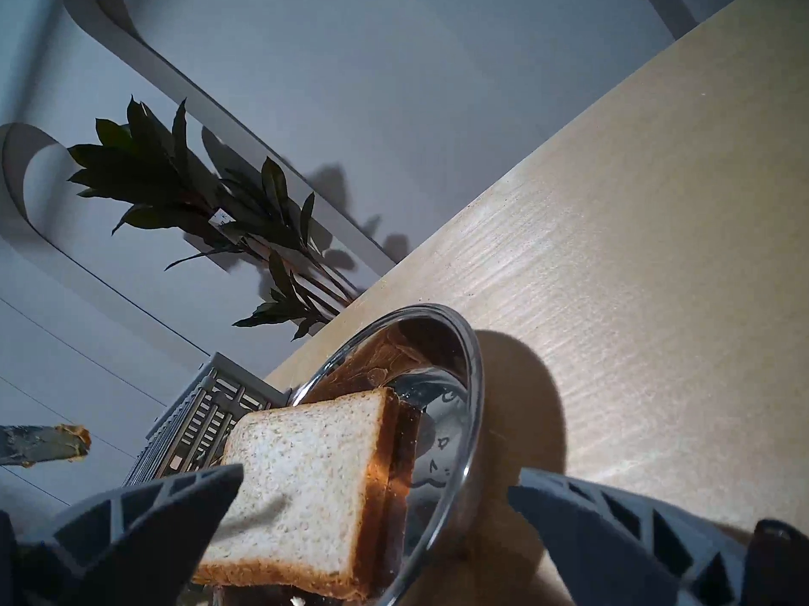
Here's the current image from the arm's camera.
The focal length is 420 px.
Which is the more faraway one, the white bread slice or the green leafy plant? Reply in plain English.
Between the white bread slice and the green leafy plant, the one lying at greater depth is the green leafy plant.

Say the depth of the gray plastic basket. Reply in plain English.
The estimated depth of the gray plastic basket from the camera is 361 mm.

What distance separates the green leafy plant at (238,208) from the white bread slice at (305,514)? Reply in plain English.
Taking depth into account, the green leafy plant at (238,208) and the white bread slice at (305,514) are 1511 mm apart.

